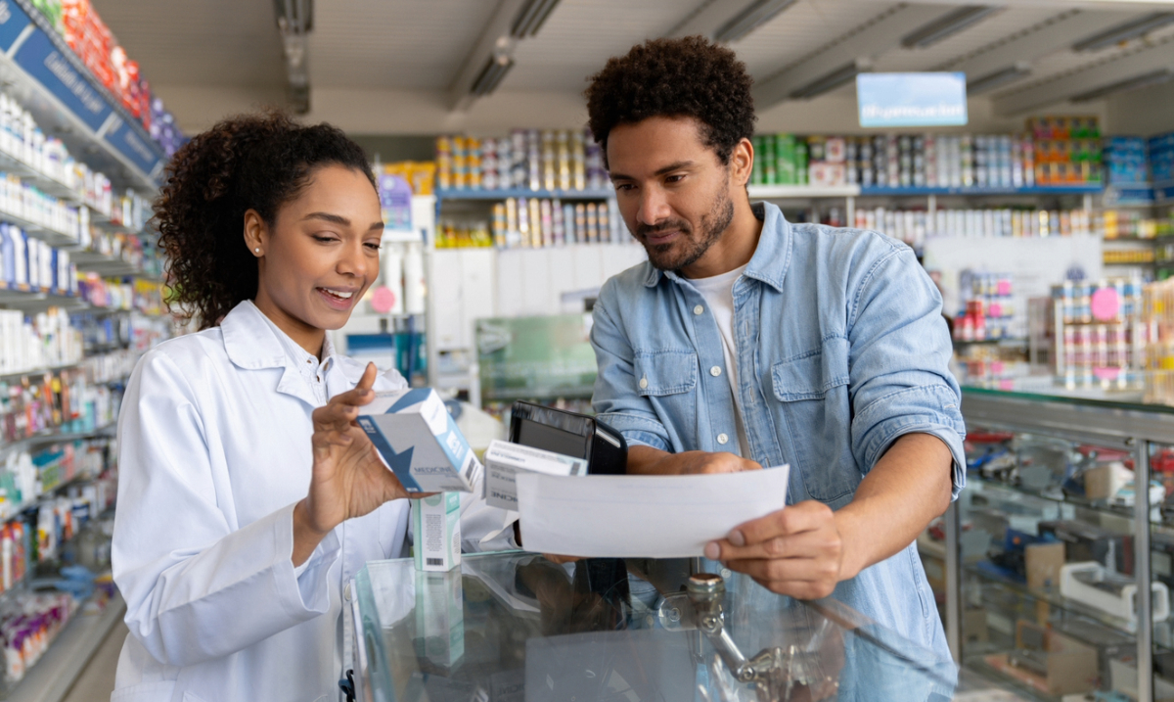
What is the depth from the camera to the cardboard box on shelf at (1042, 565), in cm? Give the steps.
Opposite edges: (1043, 542), (1043, 587)
Real span parallel to the image plane ≈ 17.0 cm
Apparent span = 587 - 542 = 45 px
Focal length ≈ 890 px
Depth = focal length × real span / apparent span = 890 × 17.0 / 45 = 336.2 cm
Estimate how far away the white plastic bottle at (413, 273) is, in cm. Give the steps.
Opposite edges: (413, 241), (415, 314)
Real span parallel to the image plane ≈ 35.7 cm
Apparent span = √((415 - 413)² + (314 - 241)²) = 73 px
Depth = focal length × real span / apparent span = 890 × 35.7 / 73 = 435.2 cm
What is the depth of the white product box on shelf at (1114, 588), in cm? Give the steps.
Opposite edges: (1059, 574), (1169, 609)
Real span parallel to the image plane ≈ 40.2 cm
Apparent span = √((1169 - 1059)² + (609 - 574)²) = 115 px
Depth = focal length × real span / apparent span = 890 × 40.2 / 115 = 311.1 cm
